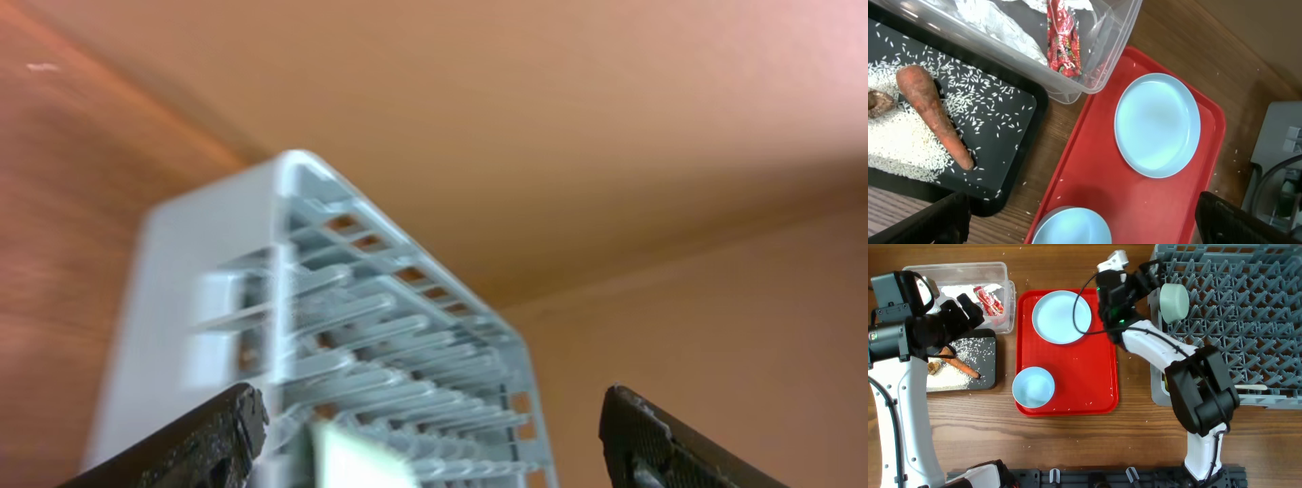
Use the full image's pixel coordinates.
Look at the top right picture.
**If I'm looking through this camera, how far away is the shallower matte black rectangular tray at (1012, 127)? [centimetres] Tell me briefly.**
I'd say 34.1cm.

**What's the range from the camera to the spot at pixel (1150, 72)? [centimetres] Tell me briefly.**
43.0cm or so.

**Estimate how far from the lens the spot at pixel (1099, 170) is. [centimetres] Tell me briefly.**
39.0cm or so.

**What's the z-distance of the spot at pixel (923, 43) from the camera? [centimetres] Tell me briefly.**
I'd say 30.1cm.

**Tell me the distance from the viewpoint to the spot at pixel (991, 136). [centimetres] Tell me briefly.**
Depth: 33.0cm.

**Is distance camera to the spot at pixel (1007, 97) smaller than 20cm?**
no

